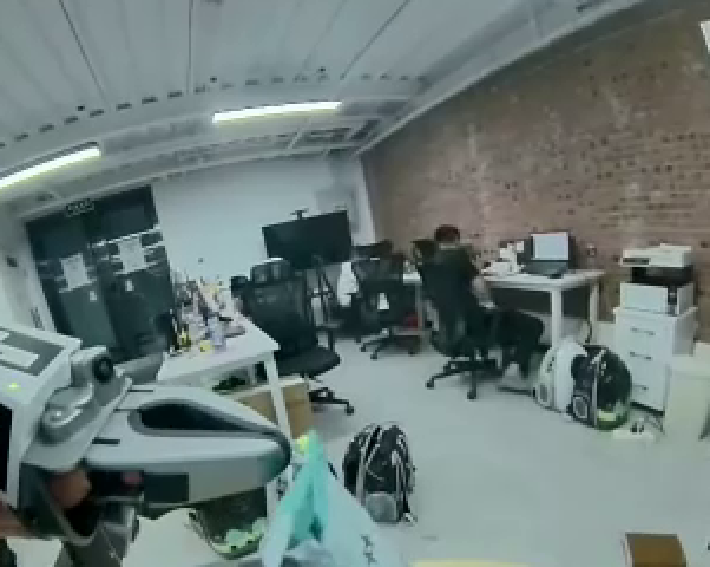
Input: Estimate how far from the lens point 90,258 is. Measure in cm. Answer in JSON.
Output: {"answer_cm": 423.1}
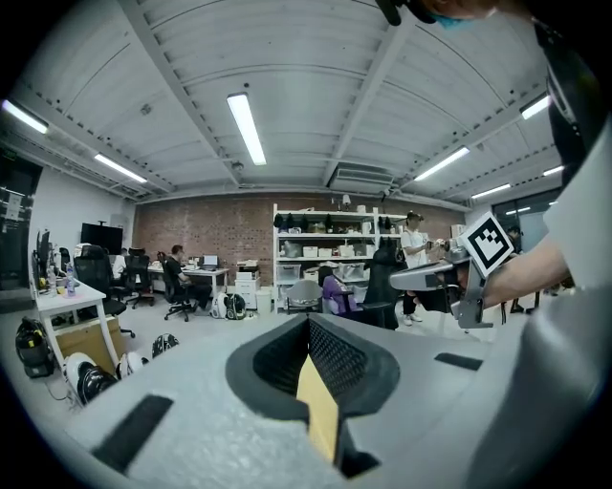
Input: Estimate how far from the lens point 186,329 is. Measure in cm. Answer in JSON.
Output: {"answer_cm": 157.5}
